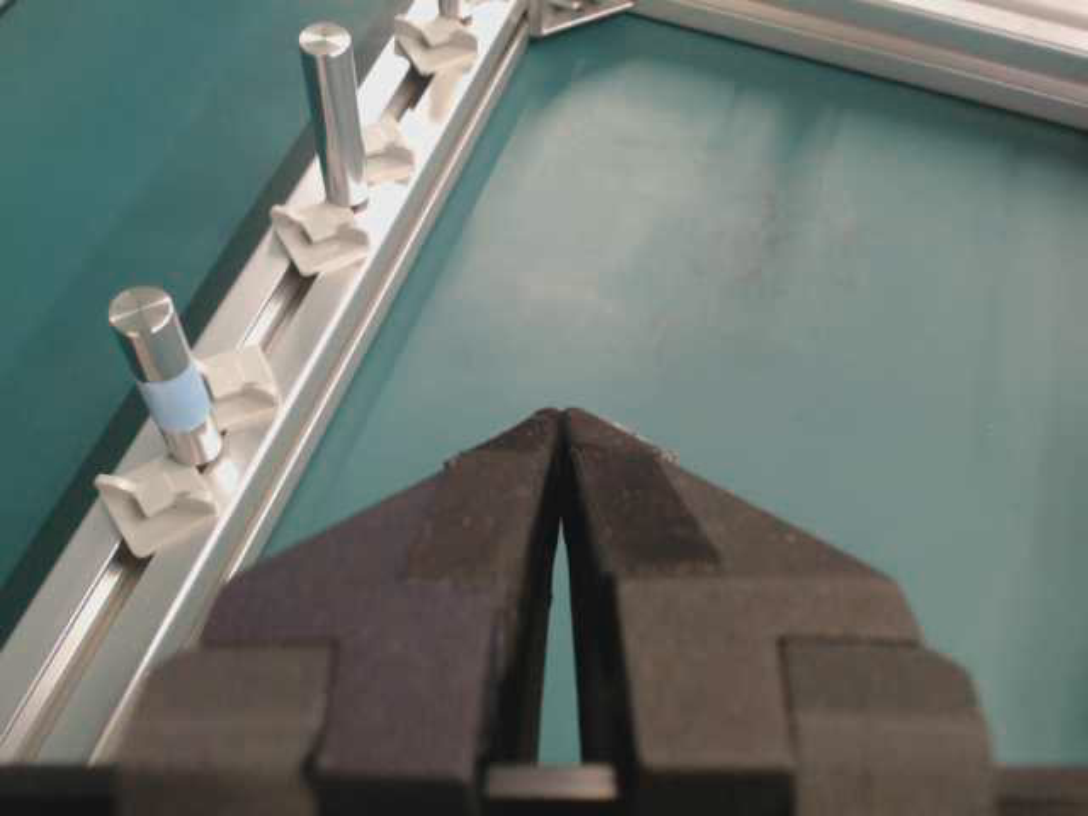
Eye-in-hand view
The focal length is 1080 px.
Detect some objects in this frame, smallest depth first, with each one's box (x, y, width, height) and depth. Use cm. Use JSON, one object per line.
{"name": "silver metal cylinder", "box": [109, 287, 114, 179], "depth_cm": 20.5}
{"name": "aluminum profile rail", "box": [0, 0, 529, 763], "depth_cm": 22.7}
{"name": "silver metal cylinder", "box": [299, 22, 68, 185], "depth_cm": 24.9}
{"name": "aluminum profile rail", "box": [636, 0, 452, 129], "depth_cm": 34.9}

